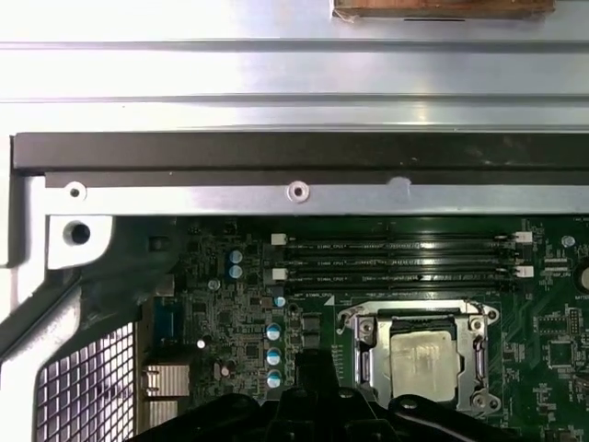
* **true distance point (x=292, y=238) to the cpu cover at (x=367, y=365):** 91 millimeters
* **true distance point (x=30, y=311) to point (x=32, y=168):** 35 millimeters
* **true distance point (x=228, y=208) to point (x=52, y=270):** 44 millimeters
